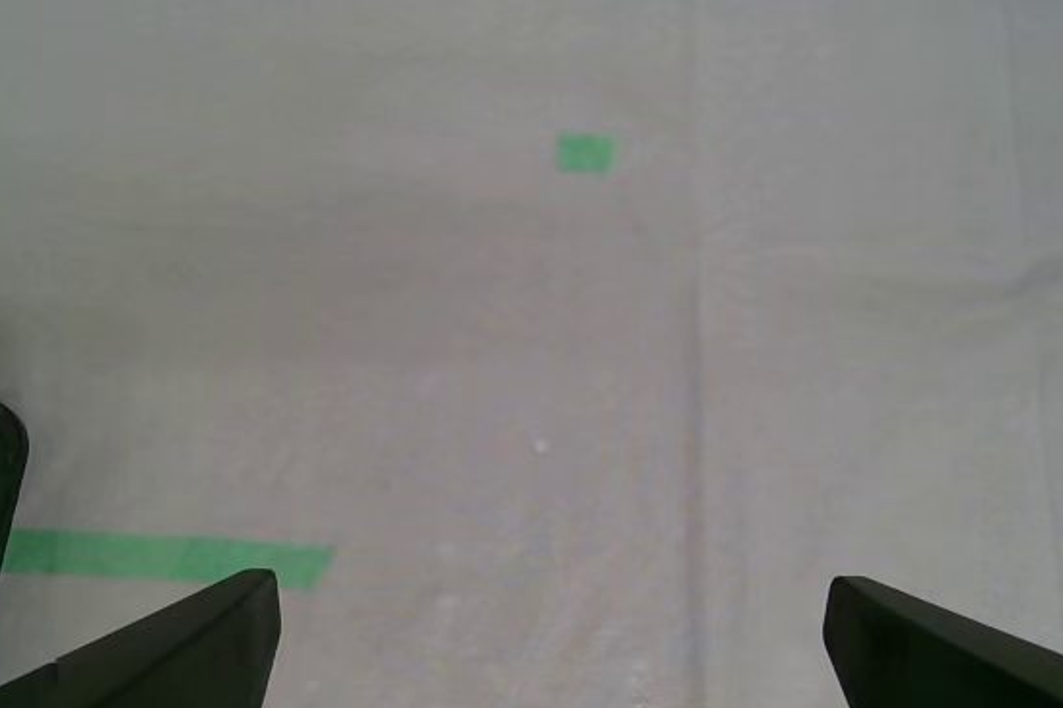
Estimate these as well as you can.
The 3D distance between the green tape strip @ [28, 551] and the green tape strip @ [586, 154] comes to 31 centimetres.
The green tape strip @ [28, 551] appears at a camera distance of 32 centimetres.
